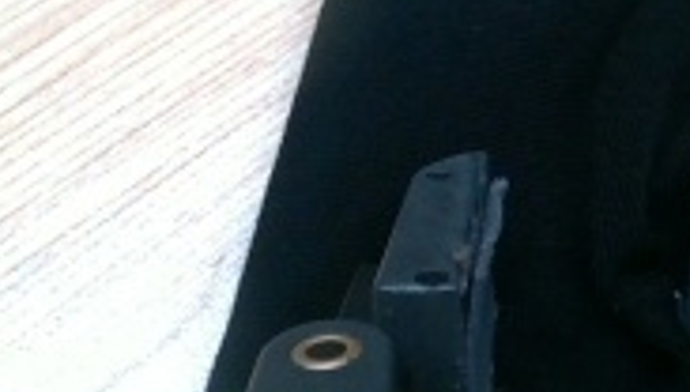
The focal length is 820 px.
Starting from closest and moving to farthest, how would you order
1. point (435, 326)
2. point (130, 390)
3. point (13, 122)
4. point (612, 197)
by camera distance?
point (435, 326), point (612, 197), point (130, 390), point (13, 122)

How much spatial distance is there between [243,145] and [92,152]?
0.023m

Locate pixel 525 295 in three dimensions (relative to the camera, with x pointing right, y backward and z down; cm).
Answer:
(2.2, -9.6, 1.2)

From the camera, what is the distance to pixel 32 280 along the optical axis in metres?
0.127

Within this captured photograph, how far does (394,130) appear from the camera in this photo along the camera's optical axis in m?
0.109

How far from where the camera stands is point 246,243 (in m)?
0.120

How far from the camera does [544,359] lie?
0.093 m

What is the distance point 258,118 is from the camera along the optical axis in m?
0.135

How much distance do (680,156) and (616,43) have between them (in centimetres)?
1.9

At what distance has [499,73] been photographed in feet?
0.360

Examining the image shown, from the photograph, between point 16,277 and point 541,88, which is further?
point 16,277

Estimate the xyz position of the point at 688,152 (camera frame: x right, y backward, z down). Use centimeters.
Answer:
(4.2, -9.5, -0.5)

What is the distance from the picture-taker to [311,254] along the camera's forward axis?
10.3 centimetres

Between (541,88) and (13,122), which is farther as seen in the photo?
(13,122)

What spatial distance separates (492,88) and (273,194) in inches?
1.25

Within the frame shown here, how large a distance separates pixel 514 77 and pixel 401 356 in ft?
0.167

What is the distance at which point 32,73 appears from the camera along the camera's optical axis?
14.3cm

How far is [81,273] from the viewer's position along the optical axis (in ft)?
0.415

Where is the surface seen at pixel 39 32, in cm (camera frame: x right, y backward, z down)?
(-4.9, -14.7, -2.7)

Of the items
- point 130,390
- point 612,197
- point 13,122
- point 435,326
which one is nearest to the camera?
point 435,326

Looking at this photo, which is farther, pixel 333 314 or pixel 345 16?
pixel 345 16

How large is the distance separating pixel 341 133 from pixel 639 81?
0.129 ft

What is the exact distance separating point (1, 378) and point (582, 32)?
92mm
